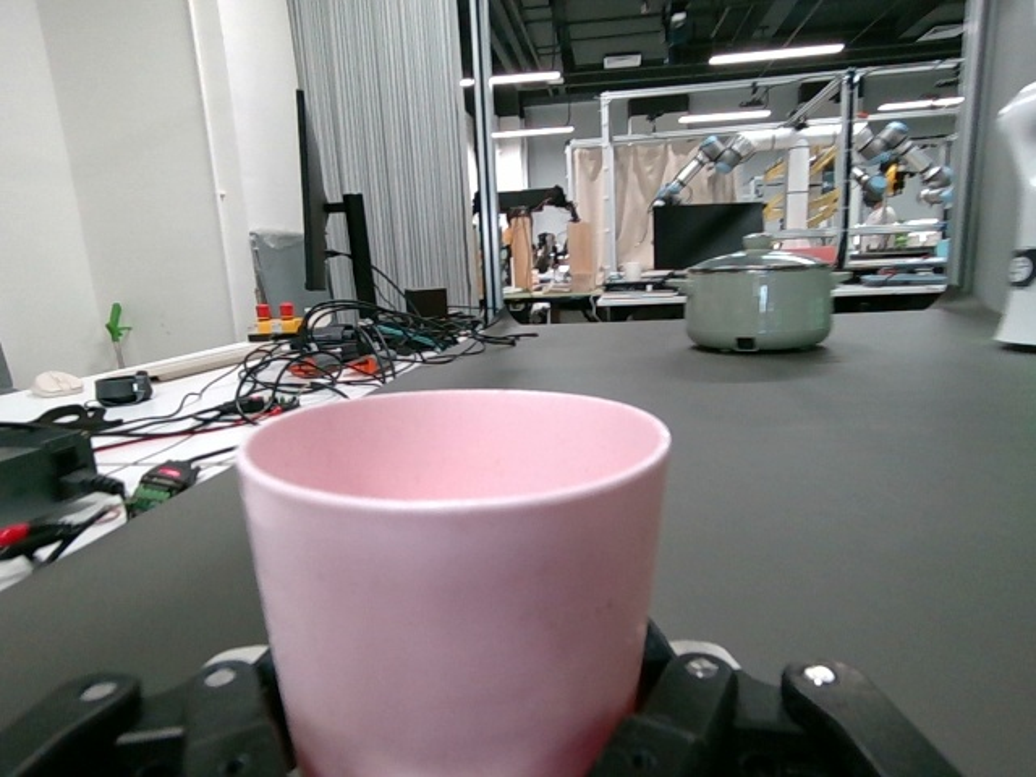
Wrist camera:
When the pink cup is moved over to the pot at pixel (761, 298), does it end up farther from the camera or closer to it?
[A] closer
[B] farther
Answer:
[B] farther
Which direction, right or left, would a robot push the pink cup to get it to the pot at pixel (761, 298)?
[A] left
[B] right
Answer:
[B] right
Looking at the gripper camera image, is the pot at pixel (761, 298) narrower than 50 cm?
[A] No
[B] Yes
Answer:
[B] Yes
To get to the pink cup, what vertical direction in the photo does the pot at pixel (761, 298) need to move in?
[A] down
[B] up
Answer:
[A] down
